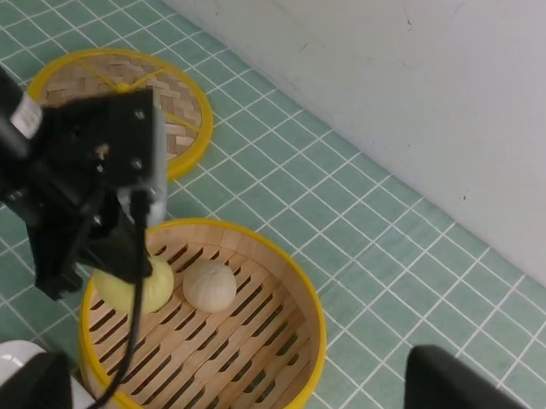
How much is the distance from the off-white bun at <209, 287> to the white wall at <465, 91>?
35.4cm.
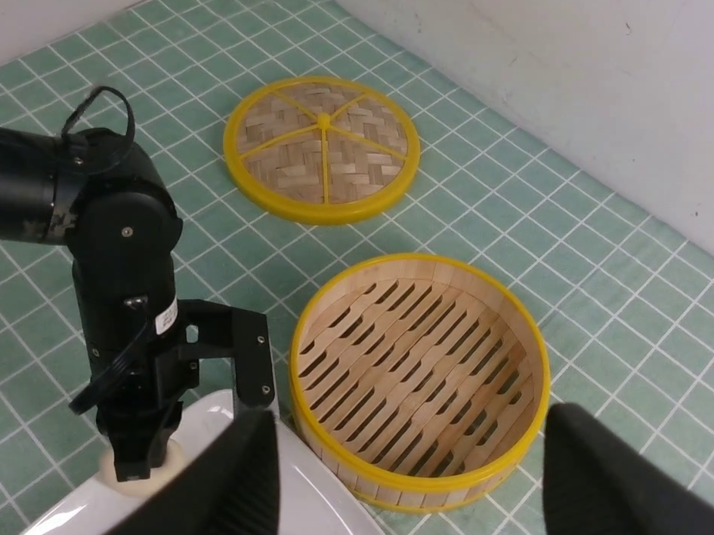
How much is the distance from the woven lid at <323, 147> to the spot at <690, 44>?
37.9cm.
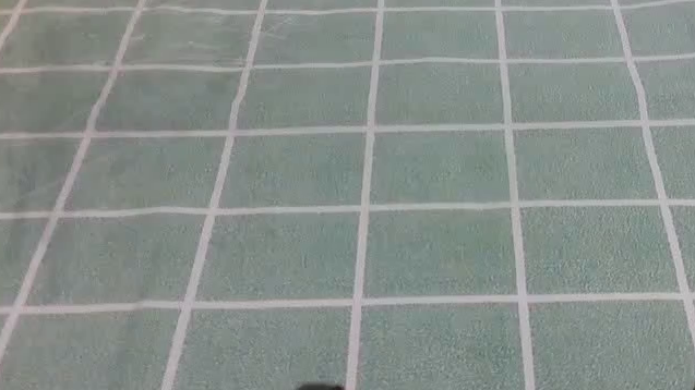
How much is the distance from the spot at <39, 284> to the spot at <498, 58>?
17.9cm.
